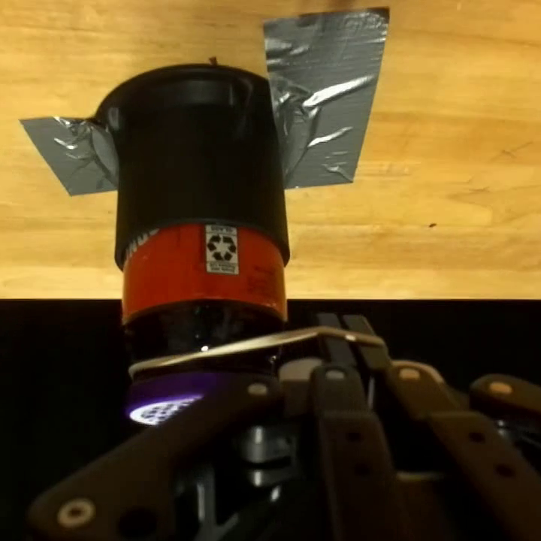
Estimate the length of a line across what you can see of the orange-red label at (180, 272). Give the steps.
Real span ≈ 6.6 cm
Edges: (124, 274), (282, 271)
Apparent span = √((282 − 124)² + (274 − 271)²) = 158 px
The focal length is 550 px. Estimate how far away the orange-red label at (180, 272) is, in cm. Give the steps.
Distance = focal length × real span ÷ apparent span = 550 × 6.6 ÷ 158 = 23.0 cm
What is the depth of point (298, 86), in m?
0.250
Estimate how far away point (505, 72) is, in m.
0.250
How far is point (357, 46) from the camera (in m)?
0.230
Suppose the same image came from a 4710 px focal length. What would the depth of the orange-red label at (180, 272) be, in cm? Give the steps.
Distance = focal length × real span ÷ apparent span = 4710 × 6.6 ÷ 158 = 196.7 cm
